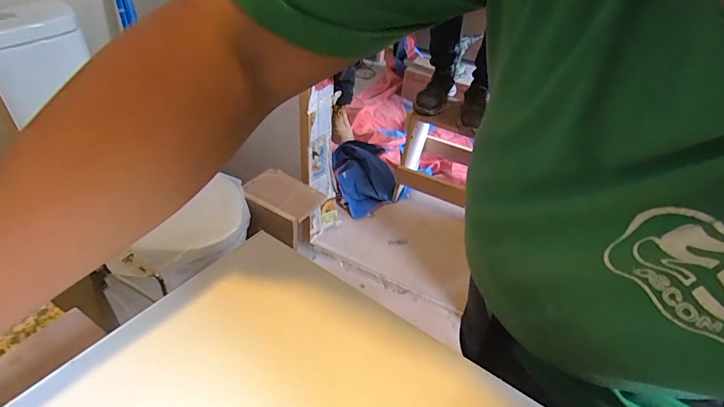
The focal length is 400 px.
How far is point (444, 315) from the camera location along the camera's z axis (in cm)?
141.5

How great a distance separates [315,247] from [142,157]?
1391 millimetres

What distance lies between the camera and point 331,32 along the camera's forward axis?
0.233 meters

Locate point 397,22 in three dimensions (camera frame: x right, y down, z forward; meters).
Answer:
(0.022, -0.110, 0.244)

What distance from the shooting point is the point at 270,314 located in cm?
30.3

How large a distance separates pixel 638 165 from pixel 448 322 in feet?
4.249

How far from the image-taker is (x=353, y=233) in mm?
1665

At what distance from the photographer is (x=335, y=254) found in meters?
1.586

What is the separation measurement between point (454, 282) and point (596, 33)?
1.367m

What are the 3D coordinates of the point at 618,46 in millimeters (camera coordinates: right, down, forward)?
(117, -71, 182)

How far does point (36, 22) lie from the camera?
1061 mm

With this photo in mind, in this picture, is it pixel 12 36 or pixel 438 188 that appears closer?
pixel 12 36

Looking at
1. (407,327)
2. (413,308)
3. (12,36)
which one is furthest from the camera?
(413,308)

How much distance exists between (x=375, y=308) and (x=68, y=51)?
49.06 inches

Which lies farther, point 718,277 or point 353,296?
point 353,296

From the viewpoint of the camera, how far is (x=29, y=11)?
42.33 inches

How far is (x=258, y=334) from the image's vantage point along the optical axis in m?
0.293

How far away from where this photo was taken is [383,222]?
171.8 centimetres

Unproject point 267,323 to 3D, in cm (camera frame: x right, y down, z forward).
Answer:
(-7.0, 9.0, 29.8)

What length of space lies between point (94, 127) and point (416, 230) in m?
1.530

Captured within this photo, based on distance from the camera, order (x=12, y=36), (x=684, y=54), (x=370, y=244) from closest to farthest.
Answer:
(x=684, y=54) → (x=12, y=36) → (x=370, y=244)

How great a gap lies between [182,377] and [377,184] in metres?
1.608

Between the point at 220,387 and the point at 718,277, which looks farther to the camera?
the point at 220,387
